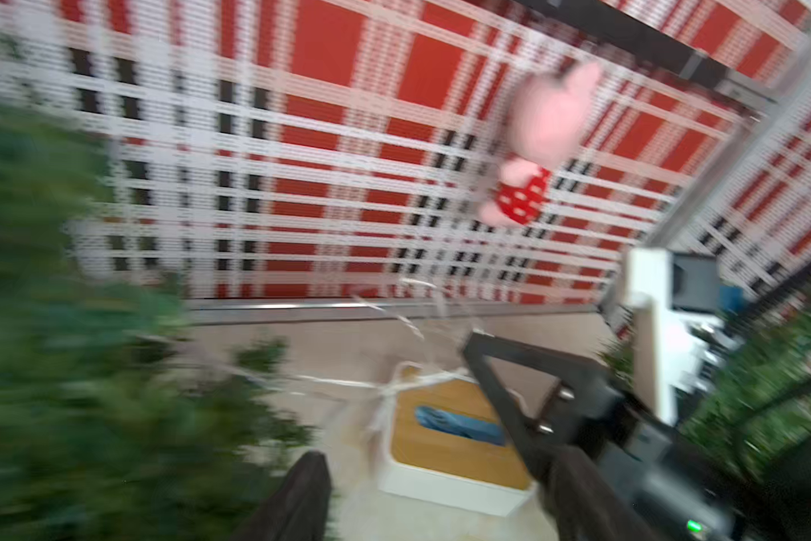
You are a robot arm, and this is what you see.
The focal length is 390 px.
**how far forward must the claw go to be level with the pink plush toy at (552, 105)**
36.3 cm

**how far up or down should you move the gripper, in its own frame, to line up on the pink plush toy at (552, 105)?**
3.5 cm up

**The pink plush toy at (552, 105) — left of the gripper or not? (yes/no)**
no

